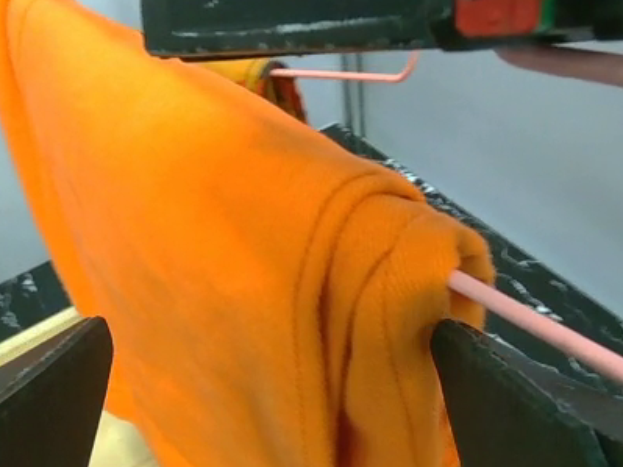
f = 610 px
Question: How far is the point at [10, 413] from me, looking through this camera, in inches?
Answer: 3.6 in

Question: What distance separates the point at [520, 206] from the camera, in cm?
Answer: 72.3 cm

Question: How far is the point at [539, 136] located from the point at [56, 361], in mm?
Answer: 629 mm

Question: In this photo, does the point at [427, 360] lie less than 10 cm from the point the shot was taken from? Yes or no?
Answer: no

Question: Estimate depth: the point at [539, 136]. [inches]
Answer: 25.9 in

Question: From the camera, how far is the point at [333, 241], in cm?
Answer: 14.3 cm

